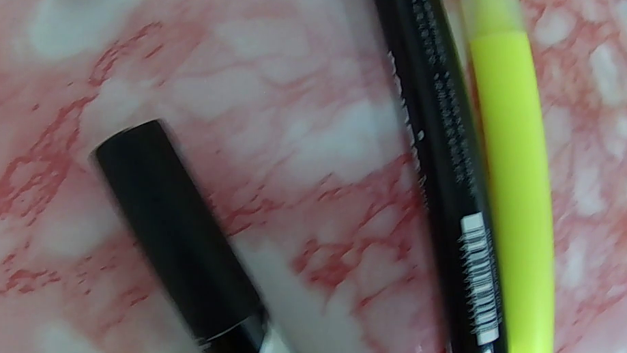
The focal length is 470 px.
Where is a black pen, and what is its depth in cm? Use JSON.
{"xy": [429, 132], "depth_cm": 9.0}
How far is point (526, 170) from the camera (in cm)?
9.7
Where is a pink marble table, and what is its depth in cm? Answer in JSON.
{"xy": [257, 63], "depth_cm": 9.0}
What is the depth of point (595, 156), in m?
0.122
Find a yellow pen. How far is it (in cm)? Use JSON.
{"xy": [511, 201], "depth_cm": 10.0}
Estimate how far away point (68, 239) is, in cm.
8.1
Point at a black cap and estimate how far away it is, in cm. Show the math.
Position in the image: (175, 227)
Opposite edges: (122, 131), (231, 326)
Size in pixels = √((231 - 122)² + (326 - 131)²) = 223 px
Physical size ≈ 3.8 cm
Depth = focal length × physical size / size in pixels = 470 × 3.8 / 223 = 8.0 cm
